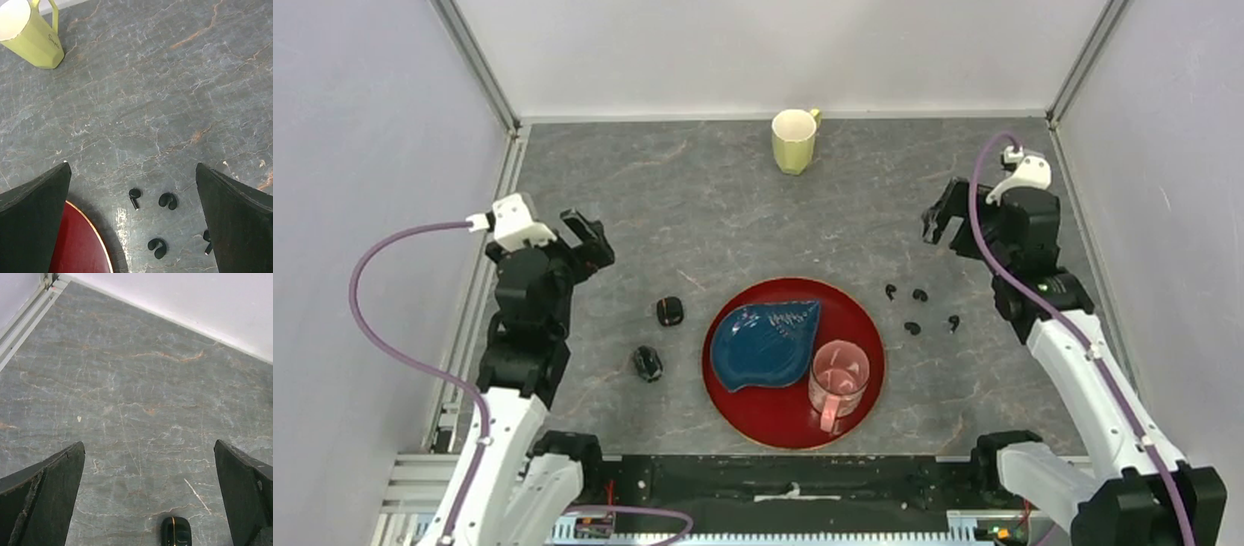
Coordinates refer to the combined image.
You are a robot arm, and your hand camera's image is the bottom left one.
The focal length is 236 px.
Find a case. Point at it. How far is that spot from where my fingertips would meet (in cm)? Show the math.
Where the fingertips would meet: at (149, 447), depth ~ 14.9 cm
Case: at (176, 537), depth ~ 32.3 cm
Forward = object depth - fingertip depth = 32.3 - 14.9 = 17.4 cm
Right of the fingertips ~ 3.5 cm
Down from the fingertips ~ 14.7 cm
Total distance = sqrt(forward**2 + right**2 + down**2) = sqrt(17.4**2 + 3.5**2 + 14.7**2) = 23.0 cm
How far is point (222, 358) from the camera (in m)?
0.563
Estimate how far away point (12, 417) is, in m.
0.358
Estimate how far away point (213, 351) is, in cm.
56.4
